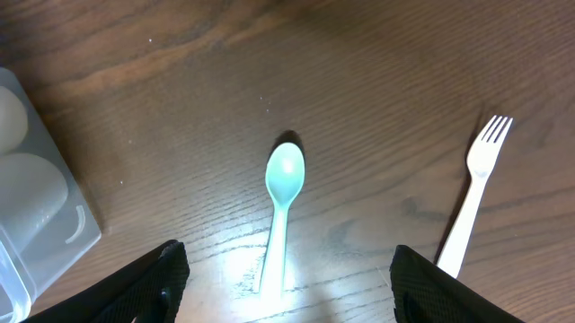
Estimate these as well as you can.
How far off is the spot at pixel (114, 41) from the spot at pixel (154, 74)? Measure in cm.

4.0 cm.

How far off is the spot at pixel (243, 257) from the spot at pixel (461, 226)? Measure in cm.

20.1 cm.

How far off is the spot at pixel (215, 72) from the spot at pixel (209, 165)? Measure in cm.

7.9 cm.

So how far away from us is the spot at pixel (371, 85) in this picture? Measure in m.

0.241 m.

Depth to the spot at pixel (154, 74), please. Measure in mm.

238 mm.

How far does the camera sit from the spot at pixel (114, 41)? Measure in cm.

23.2 cm.

